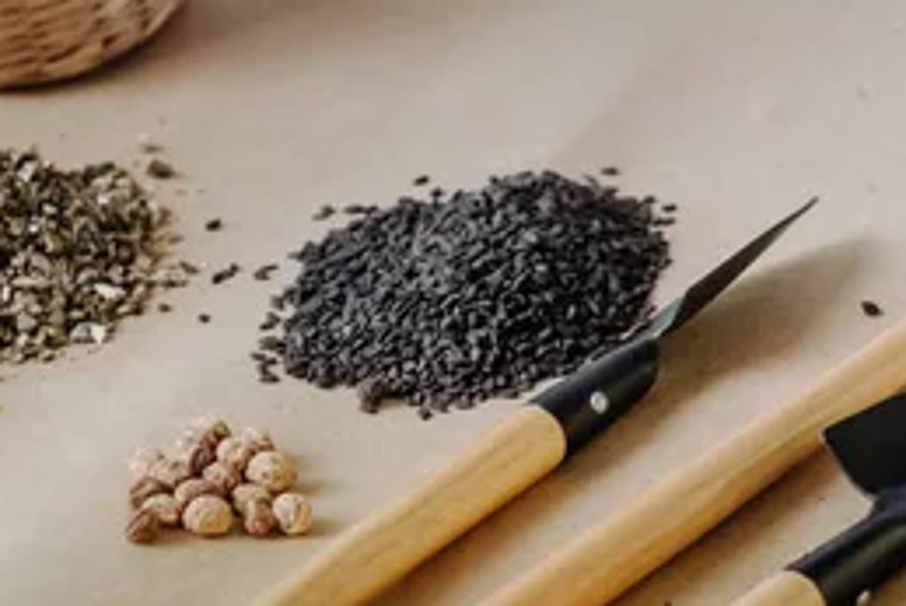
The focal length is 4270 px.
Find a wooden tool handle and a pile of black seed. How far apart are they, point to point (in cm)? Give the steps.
Wooden tool handle: at (701, 495), depth ~ 79.4 cm
Pile of black seed: at (466, 292), depth ~ 86.2 cm
Gap across the image ~ 6.0 cm
Depth gap = 86.2 - 79.4 = 6.8 cm
Total distance = sqrt(gap across the image**2 + depth gap**2) = sqrt(6.0**2 + 6.8**2) = 9.1 cm
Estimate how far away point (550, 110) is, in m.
0.94
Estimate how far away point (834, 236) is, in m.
0.89
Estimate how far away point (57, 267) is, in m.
0.88
